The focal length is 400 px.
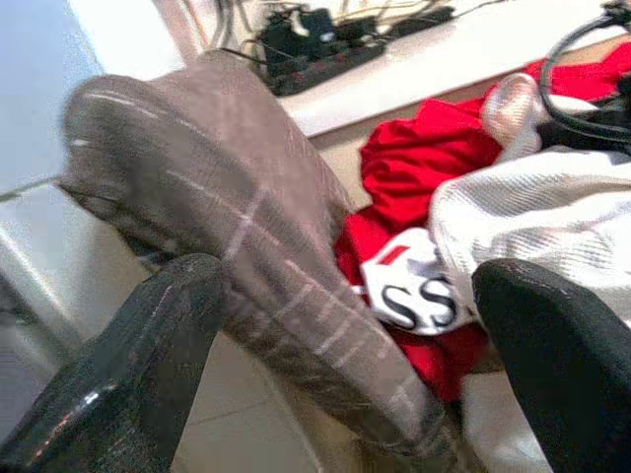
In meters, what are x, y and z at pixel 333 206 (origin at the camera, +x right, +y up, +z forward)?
(0.014, 0.035, 0.406)

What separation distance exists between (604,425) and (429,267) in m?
0.198

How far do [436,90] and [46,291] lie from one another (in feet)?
1.642

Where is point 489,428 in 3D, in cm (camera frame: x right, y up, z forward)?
(9.3, -10.3, 21.9)

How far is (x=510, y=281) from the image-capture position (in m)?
0.085

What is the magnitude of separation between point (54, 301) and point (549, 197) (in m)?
0.379

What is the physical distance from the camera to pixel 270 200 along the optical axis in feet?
0.662

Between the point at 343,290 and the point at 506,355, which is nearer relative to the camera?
the point at 506,355

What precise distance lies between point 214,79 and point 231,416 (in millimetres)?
347

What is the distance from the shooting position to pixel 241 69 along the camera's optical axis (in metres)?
0.439

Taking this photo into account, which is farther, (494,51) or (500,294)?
(494,51)

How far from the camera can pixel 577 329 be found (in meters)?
0.066

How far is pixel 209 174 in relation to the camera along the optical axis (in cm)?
17.9

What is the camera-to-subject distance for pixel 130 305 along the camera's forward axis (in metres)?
0.069

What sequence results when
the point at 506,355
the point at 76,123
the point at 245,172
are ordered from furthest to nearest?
the point at 245,172, the point at 76,123, the point at 506,355

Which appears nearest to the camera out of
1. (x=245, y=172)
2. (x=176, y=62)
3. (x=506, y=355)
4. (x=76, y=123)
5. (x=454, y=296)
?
(x=506, y=355)

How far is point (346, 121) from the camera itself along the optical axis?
543mm

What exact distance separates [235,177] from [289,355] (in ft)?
0.327

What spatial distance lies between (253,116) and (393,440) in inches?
10.66

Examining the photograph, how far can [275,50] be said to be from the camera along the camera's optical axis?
820 millimetres

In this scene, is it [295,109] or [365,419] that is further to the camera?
[295,109]

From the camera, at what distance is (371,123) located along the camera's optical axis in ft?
1.809

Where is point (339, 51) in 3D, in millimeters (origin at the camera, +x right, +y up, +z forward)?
(39, 372, 777)
